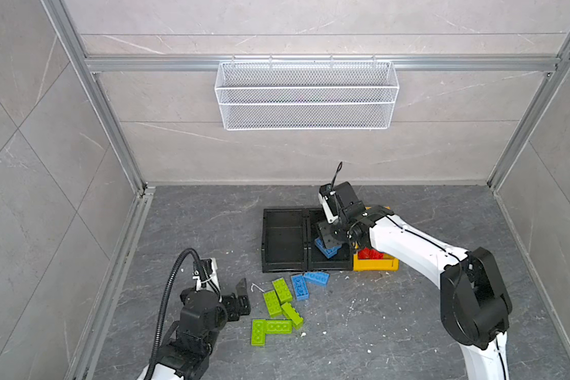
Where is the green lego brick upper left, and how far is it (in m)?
(274, 308), 0.934 m
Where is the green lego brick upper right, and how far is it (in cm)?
(282, 292), 96.1 cm
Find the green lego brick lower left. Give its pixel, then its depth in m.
(258, 327), 0.914 m
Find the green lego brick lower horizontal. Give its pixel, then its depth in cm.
(271, 327), 91.6 cm
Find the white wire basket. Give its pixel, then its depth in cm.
(331, 101), 95.8 cm
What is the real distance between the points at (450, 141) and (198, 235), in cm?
81.9
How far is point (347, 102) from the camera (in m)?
0.958
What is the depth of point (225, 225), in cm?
112.5
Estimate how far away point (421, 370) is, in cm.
85.6
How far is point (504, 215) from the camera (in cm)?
122.2
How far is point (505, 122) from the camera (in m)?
1.097
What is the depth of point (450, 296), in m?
0.554
